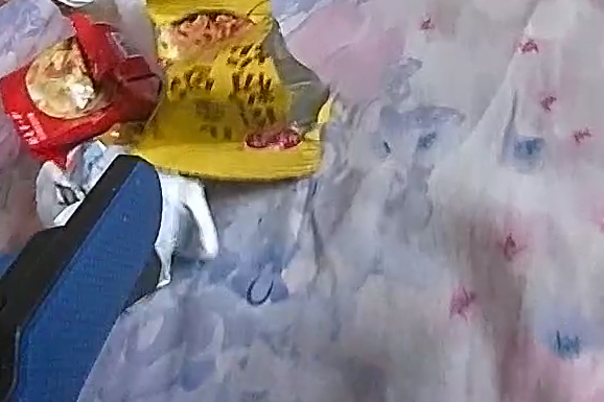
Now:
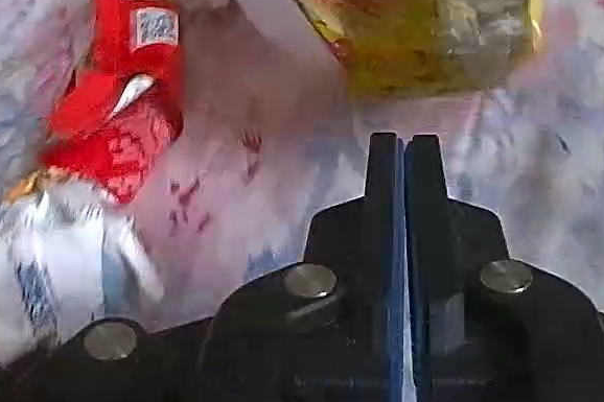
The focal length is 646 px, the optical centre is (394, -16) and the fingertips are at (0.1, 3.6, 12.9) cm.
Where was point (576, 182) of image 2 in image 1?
[389, 173]
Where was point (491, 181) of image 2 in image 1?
[330, 179]
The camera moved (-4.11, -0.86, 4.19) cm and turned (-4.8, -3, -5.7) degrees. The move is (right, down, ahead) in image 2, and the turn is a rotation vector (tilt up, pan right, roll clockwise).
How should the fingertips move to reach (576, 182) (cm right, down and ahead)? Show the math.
Same point in image 1: (389, 173)
Lens distortion: too large to triangulate
Depth: about 15.2 cm
Right of the camera: about 4.6 cm
Down from the camera: about 5.0 cm
From the fingertips = (right, down, depth) - fingertips = (4.6, 5.0, 15.2) - (0.1, 3.6, 12.9) = (4.5, 1.4, 2.3) cm
Would the fingertips close on that exact spot? no
